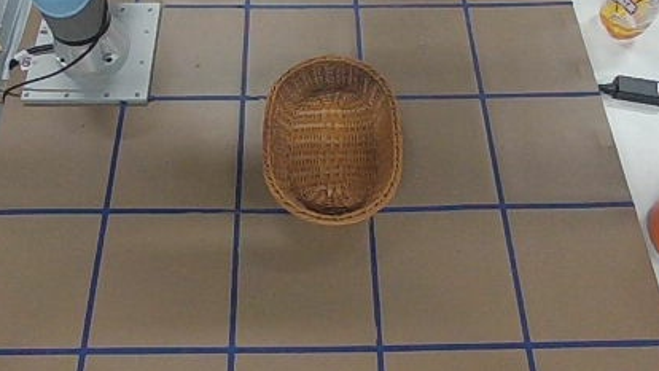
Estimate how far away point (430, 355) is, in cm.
93.8
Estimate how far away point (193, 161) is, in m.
1.113
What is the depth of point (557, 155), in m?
1.113
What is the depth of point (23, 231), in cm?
104.8
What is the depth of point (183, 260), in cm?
102.1
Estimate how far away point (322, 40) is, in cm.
125.6
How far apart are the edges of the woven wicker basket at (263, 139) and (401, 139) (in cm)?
24.9
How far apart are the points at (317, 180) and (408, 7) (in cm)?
47.5
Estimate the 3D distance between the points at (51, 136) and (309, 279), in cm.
57.3
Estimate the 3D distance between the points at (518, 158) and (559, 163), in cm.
7.6
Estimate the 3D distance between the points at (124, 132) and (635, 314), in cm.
96.0
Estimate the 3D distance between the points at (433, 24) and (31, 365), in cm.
99.4
